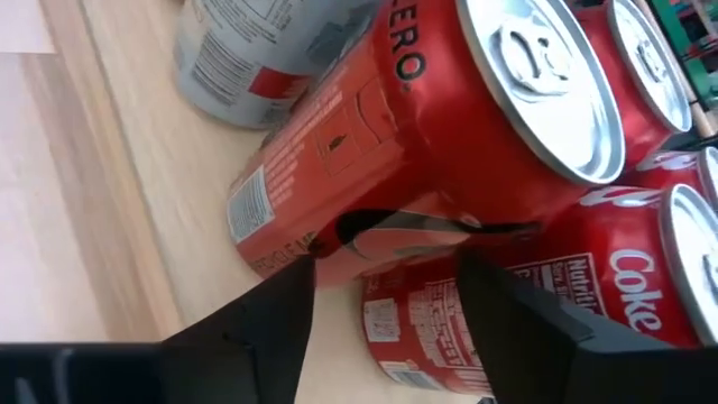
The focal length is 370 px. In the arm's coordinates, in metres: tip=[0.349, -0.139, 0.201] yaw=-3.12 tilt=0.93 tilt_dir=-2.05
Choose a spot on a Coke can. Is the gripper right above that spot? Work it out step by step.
Coke can: pixel (422, 157)
Going straight down, the gripper lands at: (390, 265)
Error right in the picture ≈ -0.019 m, after correcting for the viewing angle (in raw pixels, the point is right of the landing spot)
Error up in the picture ≈ 0.013 m
Picture right, in the arm's axes = (cos(yaw), sin(yaw)) = (cos(-3.12), sin(-3.12)) = (-1.000, -0.022)
Picture up, in the arm's axes = (-sin(yaw), cos(yaw)) = (0.022, -1.000)
Move = error right × picture right + error up × picture up = -0.019 × (-1.000, -0.022) + 0.013 × (0.022, -1.000) = (0.019, -0.013) m
Target = tip + move = (0.349, -0.139) + (0.019, -0.013) = (0.368, -0.152) m
Distance to move = √(0.019² + (-0.013)²) = 0.023 m
Lined up (within 0.02 m)? 0.023 ≥ 0.02, so no
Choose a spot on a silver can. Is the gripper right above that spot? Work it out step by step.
Silver can: pixel (250, 90)
Going straight down, the gripper lands at: (390, 265)
Error right in the picture ≈ -0.043 m
Error up in the picture ≈ 0.068 m
Picture right, in the arm's axes = (cos(yaw), sin(yaw)) = (cos(-3.12), sin(-3.12)) = (-1.000, -0.022)
Picture up, in the arm's axes = (-sin(yaw), cos(yaw)) = (0.022, -1.000)
Move = error right × picture right + error up × picture up = -0.043 × (-1.000, -0.022) + 0.068 × (0.022, -1.000) = (0.044, -0.067) m
Target = tip + move = (0.349, -0.139) + (0.044, -0.067) = (0.393, -0.206) m
Distance to move = √(0.044² + (-0.067)²) = 0.080 m
Lined up (within 0.02 m)? 0.080 ≥ 0.02, so no
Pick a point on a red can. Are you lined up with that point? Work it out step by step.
Red can: pixel (669, 168)
Going straight down, the gripper lands at: (390, 265)
Error right in the picture ≈ 0.094 m
Error up in the picture ≈ 0.039 m
Picture right, in the arm's axes = (cos(yaw), sin(yaw)) = (cos(-3.12), sin(-3.12)) = (-1.000, -0.022)
Picture up, in the arm's axes = (-sin(yaw), cos(yaw)) = (0.022, -1.000)
Move = error right × picture right + error up × picture up = 0.094 × (-1.000, -0.022) + 0.039 × (0.022, -1.000) = (-0.093, -0.041) m
Target = tip + move = (0.349, -0.139) + (-0.093, -0.041) = (0.256, -0.180) m
Distance to move = √((-0.093)² + (-0.041)²) = 0.102 m
Lined up (within 0.02 m)? 0.102 ≥ 0.02, so no
